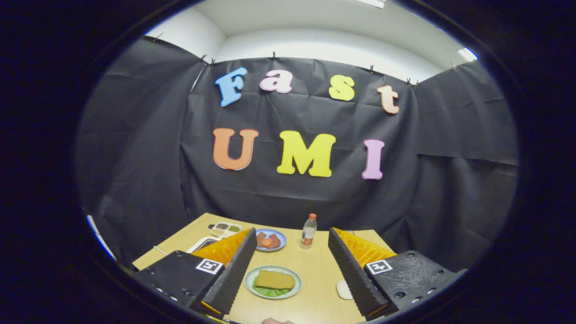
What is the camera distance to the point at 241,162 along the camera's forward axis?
955mm

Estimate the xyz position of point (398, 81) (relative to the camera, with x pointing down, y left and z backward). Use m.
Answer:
(-0.824, -0.940, -0.830)

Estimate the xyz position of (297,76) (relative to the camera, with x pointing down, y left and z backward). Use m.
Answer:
(-0.705, -0.060, -0.908)

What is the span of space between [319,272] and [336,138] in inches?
34.07

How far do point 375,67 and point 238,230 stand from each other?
5.555 ft

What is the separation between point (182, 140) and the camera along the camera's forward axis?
88.6 cm

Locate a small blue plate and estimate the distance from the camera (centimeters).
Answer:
(271, 239), 66.9 centimeters

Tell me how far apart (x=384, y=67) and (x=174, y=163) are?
1905mm

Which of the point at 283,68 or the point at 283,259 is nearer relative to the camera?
the point at 283,259

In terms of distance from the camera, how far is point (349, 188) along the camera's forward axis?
92.4 cm

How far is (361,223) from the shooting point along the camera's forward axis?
93.7 cm

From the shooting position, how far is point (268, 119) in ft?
3.088

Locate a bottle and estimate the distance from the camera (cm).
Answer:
(308,231), 61.1 cm

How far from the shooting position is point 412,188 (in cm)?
81.8

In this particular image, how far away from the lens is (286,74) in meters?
0.909

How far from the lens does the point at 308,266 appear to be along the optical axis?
485 mm

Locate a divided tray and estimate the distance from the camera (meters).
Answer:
(225,229), 0.699 meters

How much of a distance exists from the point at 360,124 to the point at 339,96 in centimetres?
27.2

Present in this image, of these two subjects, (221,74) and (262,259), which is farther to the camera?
(221,74)

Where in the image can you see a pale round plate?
(294, 288)
